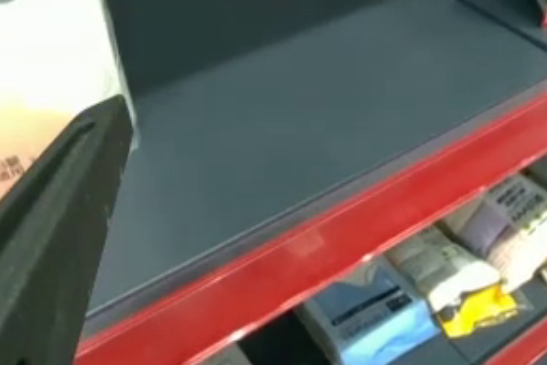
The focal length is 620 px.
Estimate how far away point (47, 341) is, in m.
0.087
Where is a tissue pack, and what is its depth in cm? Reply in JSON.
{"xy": [369, 320], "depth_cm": 69.3}
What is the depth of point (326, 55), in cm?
43.4
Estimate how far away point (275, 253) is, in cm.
32.4
